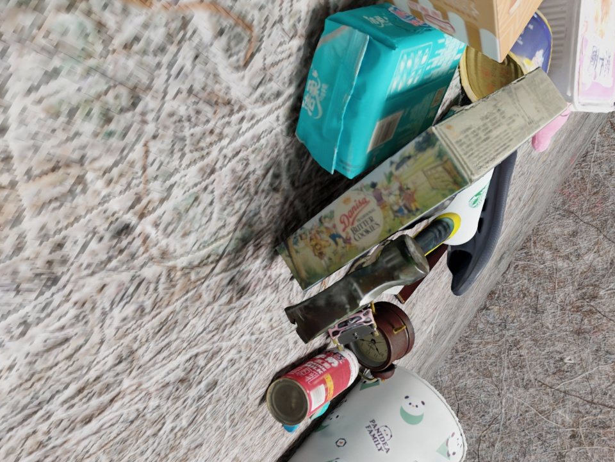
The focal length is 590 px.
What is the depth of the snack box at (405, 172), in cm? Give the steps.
Edges: (285, 263), (556, 88)
Real span parallel to the image plane ≈ 24.7 cm
Apparent span = √((556 − 285)² + (263 − 88)²) = 323 px
Depth = focal length × real span ÷ apparent span = 590 × 24.7 ÷ 323 = 45.1 cm
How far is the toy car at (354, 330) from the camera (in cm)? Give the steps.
Edges: (329, 338), (373, 315)
Real span parallel to the image plane ≈ 5.8 cm
Apparent span = √((373 − 329)² + (338 − 315)²) = 50 px
Depth = focal length × real span ÷ apparent span = 590 × 5.8 ÷ 50 = 68.4 cm
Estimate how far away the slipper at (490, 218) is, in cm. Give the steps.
Edges: (516, 151), (449, 270)
Real span parallel to the image plane ≈ 20.2 cm
Apparent span = √((516 − 449)² + (270 − 151)²) = 137 px
Depth = focal length × real span ÷ apparent span = 590 × 20.2 ÷ 137 = 87.0 cm
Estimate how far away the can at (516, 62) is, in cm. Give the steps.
Edges: (460, 82), (552, 35)
Real span parallel to the image plane ≈ 9.6 cm
Apparent span = √((552 − 460)² + (82 − 35)²) = 103 px
Depth = focal length × real span ÷ apparent span = 590 × 9.6 ÷ 103 = 55.0 cm
